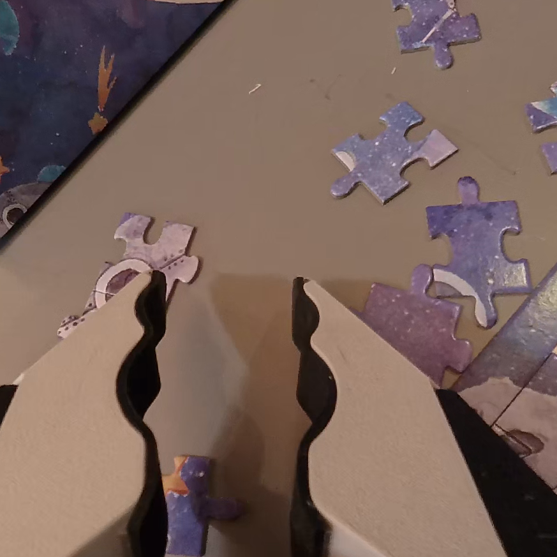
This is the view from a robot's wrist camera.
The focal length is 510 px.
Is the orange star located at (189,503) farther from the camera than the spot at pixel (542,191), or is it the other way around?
It's the spot at pixel (542,191).

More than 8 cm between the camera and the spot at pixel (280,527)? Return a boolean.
true

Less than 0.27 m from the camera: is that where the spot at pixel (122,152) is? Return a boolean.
true

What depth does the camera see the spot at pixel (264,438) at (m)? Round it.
0.15 m.

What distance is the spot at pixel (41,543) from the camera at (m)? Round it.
I'd say 0.06 m.

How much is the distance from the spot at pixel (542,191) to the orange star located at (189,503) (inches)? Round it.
About 6 in, straight-line.

